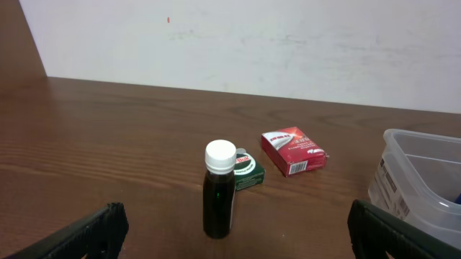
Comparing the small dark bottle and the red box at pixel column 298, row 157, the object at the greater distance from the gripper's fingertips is the red box.
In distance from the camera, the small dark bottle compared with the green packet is closer.
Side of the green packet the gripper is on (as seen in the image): left
